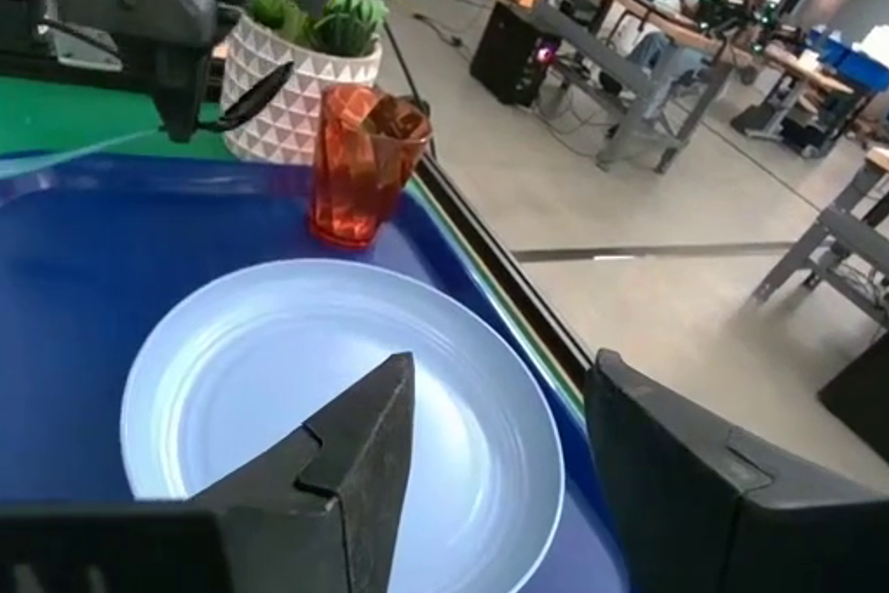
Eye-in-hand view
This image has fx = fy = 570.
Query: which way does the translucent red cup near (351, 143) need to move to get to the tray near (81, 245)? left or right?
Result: left
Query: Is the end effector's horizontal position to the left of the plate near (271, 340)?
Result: no
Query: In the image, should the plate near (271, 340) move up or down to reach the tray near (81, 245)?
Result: up
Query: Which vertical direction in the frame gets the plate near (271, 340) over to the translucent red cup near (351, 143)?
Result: up
